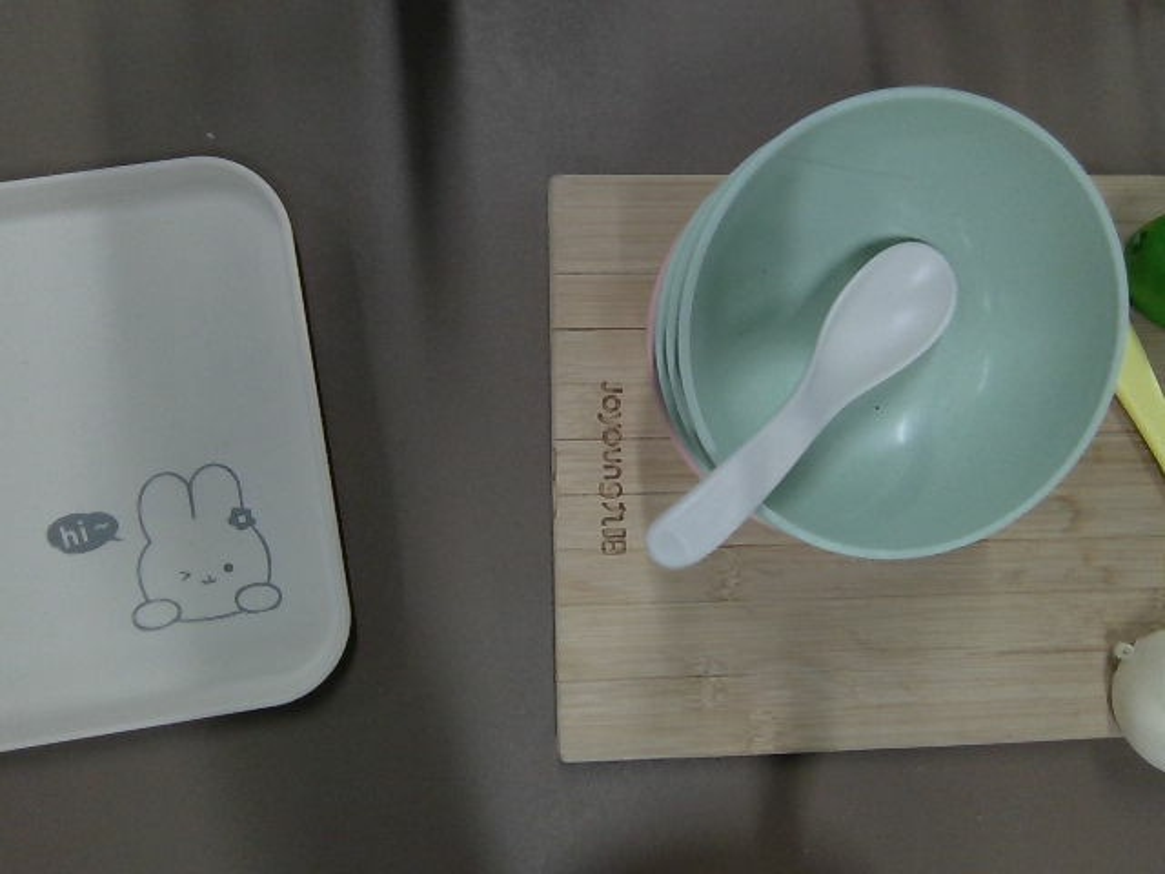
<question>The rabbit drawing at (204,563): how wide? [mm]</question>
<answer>49 millimetres</answer>
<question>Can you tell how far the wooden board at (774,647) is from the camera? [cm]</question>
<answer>34 centimetres</answer>
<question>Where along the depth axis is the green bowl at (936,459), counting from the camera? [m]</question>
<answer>0.28 metres</answer>
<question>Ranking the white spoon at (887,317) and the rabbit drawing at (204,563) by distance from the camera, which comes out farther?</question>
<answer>the rabbit drawing</answer>
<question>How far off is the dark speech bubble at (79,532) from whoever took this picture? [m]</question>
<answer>0.34 metres</answer>
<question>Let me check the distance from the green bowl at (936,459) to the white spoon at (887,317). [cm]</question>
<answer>5 centimetres</answer>
